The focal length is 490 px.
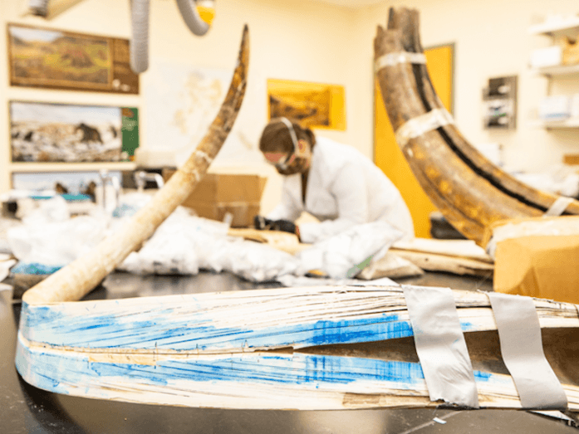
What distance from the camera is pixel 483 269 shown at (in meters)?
1.24

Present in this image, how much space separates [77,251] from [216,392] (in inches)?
36.1

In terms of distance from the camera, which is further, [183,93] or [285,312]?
[183,93]

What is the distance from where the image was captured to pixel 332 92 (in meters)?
6.35

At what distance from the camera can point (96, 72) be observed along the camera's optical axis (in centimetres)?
472

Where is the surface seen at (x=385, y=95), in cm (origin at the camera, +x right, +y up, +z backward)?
(21, 27, -109)

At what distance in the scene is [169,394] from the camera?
0.52 m

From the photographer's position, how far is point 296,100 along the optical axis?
601cm

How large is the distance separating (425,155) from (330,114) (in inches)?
214

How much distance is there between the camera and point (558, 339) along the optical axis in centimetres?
56

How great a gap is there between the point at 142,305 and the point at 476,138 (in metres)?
5.30

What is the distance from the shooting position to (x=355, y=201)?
7.41ft

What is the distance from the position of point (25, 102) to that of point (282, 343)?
15.4 ft

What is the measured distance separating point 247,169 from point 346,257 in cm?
455

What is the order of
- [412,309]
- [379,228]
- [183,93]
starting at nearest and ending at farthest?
[412,309]
[379,228]
[183,93]

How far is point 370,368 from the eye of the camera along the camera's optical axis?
1.67 ft

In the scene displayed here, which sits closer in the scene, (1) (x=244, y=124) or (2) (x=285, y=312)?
(2) (x=285, y=312)

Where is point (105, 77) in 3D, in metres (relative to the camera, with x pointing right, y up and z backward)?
(-1.77, 1.34, -4.77)

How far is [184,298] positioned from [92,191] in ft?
10.1

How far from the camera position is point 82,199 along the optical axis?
2563 mm

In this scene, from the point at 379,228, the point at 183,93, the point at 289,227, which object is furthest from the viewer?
the point at 183,93

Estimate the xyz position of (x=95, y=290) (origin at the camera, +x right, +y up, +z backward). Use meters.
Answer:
(-0.47, -0.18, -1.19)

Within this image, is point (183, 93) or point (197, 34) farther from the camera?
point (183, 93)
